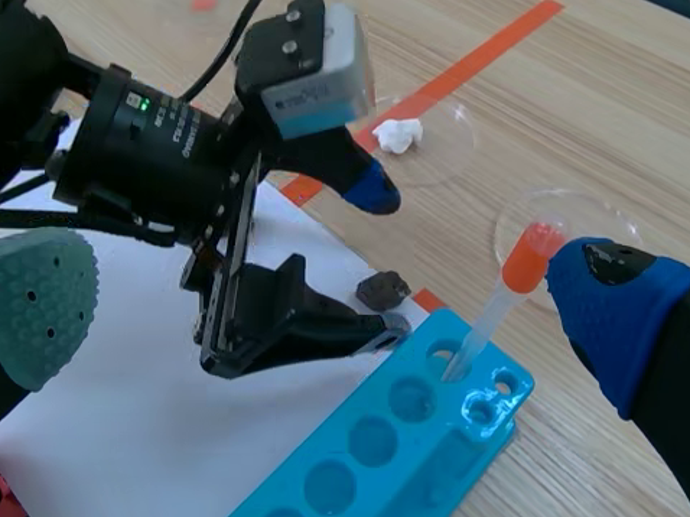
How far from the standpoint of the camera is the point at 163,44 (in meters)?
0.463

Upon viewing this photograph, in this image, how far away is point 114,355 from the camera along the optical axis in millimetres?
308

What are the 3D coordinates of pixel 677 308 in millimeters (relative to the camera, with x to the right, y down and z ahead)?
(50, 8, 82)

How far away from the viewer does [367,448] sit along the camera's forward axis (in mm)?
213

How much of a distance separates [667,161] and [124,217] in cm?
35.6

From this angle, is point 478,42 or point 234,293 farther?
point 478,42

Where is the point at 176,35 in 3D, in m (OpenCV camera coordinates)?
(-0.139, -0.185, 0.470)

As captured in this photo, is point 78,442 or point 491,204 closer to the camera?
point 78,442

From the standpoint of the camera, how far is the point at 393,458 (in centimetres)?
20.7

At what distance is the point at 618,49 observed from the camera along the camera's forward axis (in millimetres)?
453

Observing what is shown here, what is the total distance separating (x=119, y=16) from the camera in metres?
0.485

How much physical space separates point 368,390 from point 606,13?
43.9 cm

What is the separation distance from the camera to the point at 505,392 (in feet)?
0.732

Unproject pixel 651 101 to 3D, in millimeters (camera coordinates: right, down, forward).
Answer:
(237, -121, 417)

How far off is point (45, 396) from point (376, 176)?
0.667 ft

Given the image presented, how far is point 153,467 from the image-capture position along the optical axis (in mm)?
275

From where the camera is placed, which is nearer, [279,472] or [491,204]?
[279,472]

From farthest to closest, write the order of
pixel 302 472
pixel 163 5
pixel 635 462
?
pixel 163 5 > pixel 635 462 > pixel 302 472

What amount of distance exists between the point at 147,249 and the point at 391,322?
171 millimetres

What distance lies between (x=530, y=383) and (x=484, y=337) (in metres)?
0.039

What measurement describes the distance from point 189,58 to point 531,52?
0.278 metres

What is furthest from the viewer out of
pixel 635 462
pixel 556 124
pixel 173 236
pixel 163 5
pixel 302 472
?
pixel 163 5

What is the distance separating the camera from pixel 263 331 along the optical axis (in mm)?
210
